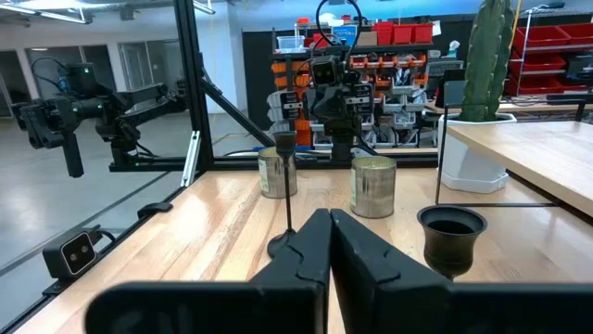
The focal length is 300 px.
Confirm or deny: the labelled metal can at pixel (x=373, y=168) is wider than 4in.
nope
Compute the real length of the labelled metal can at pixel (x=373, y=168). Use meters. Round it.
Roughly 0.11m at its longest.
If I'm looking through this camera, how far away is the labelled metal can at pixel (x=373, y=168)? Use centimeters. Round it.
49cm.
